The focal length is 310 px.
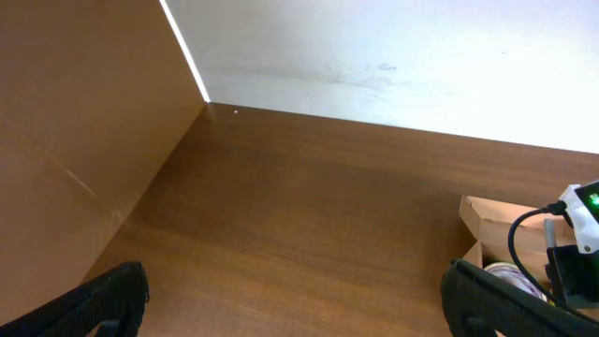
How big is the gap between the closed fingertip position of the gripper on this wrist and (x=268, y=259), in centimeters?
53.6

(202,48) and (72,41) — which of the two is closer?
(72,41)

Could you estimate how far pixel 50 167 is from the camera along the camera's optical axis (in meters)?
0.526

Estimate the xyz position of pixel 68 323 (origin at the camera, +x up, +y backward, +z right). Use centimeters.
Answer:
(-3.3, -6.3, -4.9)

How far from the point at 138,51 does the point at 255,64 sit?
26.7 cm

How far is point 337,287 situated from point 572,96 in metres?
0.598

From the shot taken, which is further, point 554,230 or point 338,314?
point 338,314

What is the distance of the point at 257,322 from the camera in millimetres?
536

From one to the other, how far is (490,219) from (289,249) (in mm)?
397

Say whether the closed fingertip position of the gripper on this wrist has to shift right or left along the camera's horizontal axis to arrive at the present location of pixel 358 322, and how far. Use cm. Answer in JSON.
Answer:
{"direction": "right", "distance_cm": 10.1}

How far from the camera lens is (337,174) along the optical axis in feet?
2.363

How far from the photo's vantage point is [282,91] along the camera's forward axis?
2.692 feet

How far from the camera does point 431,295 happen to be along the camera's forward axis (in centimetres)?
53.5

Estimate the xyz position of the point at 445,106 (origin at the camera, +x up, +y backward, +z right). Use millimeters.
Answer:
(146, -704, 335)

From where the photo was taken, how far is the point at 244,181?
2.416 ft

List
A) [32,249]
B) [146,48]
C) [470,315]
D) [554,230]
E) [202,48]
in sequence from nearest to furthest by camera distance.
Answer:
[470,315] < [554,230] < [32,249] < [146,48] < [202,48]

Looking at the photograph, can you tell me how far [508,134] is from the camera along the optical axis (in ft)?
2.334

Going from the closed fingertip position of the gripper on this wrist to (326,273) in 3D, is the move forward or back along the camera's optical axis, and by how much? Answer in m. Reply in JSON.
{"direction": "forward", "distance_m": 0.483}

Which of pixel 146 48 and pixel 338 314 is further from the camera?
pixel 146 48

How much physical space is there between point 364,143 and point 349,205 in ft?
0.611

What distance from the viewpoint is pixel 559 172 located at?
66.0 cm

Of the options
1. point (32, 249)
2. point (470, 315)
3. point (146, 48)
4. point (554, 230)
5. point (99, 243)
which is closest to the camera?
point (470, 315)

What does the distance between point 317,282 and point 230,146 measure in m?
0.425

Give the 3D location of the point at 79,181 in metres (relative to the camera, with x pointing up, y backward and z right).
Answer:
(-0.023, -0.580, -0.427)

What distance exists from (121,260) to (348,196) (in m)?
0.506

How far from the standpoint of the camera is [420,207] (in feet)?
2.111

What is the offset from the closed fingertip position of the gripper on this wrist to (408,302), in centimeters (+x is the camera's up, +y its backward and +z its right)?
(-20.2, -43.7, 19.1)
